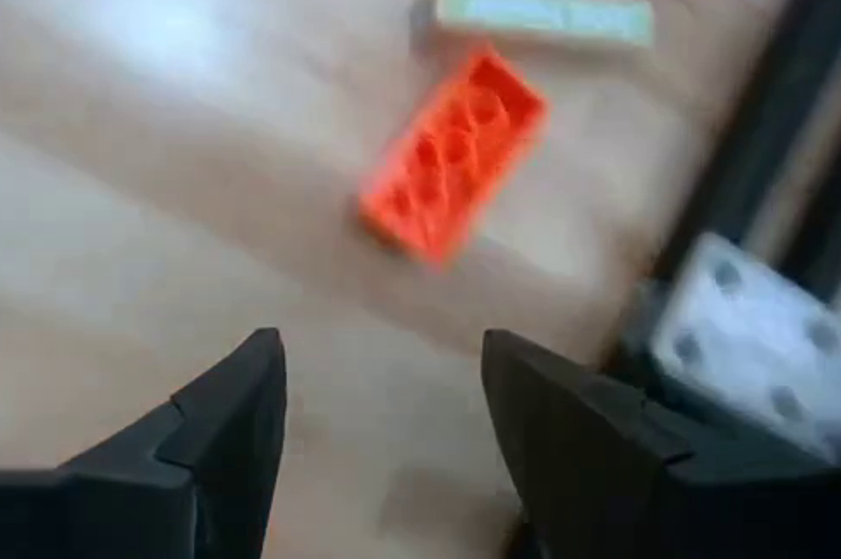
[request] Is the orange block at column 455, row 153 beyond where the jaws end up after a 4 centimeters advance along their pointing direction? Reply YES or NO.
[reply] YES
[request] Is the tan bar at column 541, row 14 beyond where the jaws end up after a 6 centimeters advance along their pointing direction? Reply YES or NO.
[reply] YES
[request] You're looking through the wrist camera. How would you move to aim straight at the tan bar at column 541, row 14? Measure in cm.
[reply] It needs 5.7 centimeters right and 6.7 centimeters up.
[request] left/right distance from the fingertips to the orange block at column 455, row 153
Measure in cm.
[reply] Around 2.7 centimeters right.
